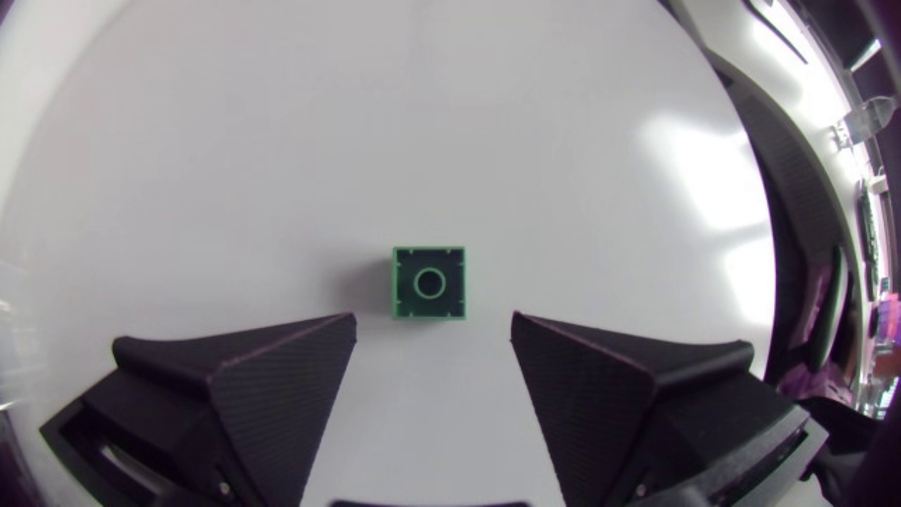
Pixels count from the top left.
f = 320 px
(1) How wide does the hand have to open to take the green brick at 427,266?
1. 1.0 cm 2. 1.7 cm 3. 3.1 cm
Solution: 3
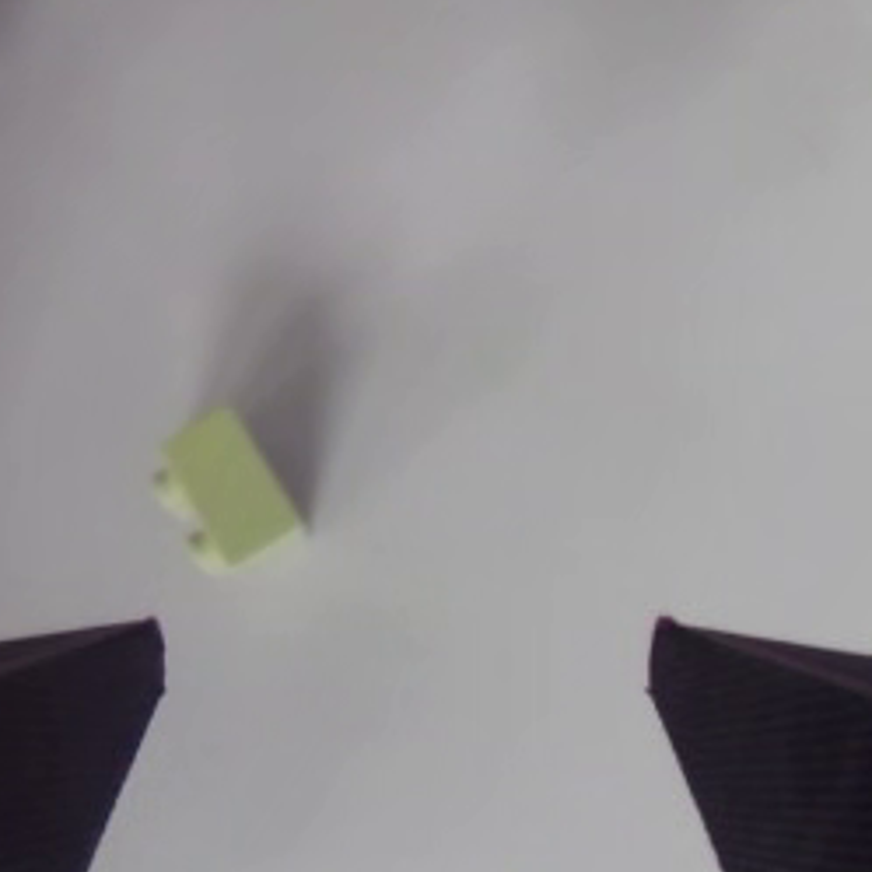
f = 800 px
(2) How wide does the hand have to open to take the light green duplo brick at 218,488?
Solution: 2.0 cm
